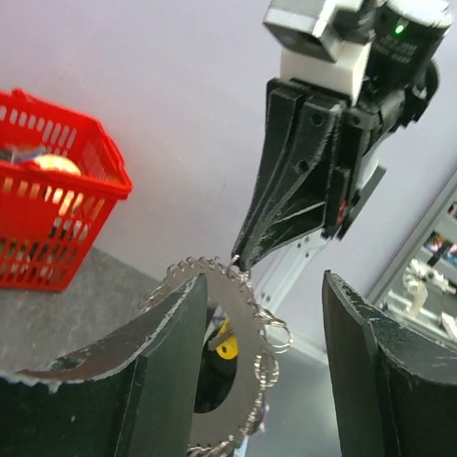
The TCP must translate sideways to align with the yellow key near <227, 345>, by 1.1 inches left.
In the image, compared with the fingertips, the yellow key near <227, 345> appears lower.
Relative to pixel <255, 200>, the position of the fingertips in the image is lower.
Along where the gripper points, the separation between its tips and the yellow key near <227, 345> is 1.8 inches.
